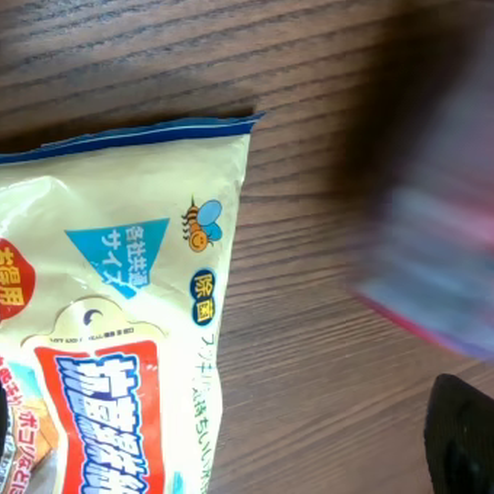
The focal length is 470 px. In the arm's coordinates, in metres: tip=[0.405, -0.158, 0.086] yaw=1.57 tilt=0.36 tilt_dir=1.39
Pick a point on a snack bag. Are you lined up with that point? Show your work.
Snack bag: at (29, 263)
Where the gripper would land: (136, 249)
Offset right in the image ≈ -0.031 m
Offset up in the image ≈ -0.001 m
Image right, in the arm's axes = (cos(yaw), sin(yaw)) = (cos(1.57), sin(1.57)) = (0.001, 1.000)
Image up, in the arm's axes = (-sin(yaw), cos(yaw)) = (-1.000, 0.001)
Move = offset right × image right + offset up × image up = -0.031 × (0.001, 1.000) + (-0.001) × (-1.000, 0.001) = (0.001, -0.031) m
New position = tip + move = (0.405, -0.158) + (0.001, -0.031) = (0.406, -0.189) m
Distance to move = √(0.001² + (-0.031)²) = 0.031 m
Lined up (within 0.02 m)? 0.031 ≥ 0.02, so no
